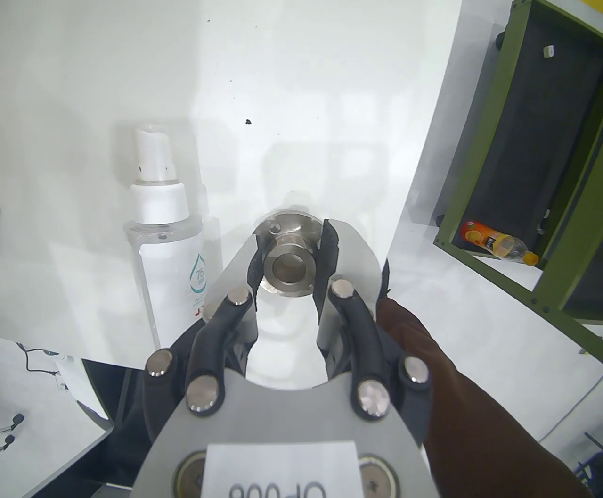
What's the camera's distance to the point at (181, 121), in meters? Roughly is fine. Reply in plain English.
In this image, the depth of the point at (181, 121) is roughly 0.12 meters.
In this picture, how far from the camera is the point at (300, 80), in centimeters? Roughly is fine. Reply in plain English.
Seen from the camera, the point at (300, 80) lies at a depth of 12 centimeters.
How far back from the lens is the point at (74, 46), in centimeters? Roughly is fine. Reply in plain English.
Seen from the camera, the point at (74, 46) lies at a depth of 11 centimeters.
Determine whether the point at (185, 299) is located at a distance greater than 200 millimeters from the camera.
No
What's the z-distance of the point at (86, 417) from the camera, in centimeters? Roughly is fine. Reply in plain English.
The point at (86, 417) sits 119 centimeters from the camera.
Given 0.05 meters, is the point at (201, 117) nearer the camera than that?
No
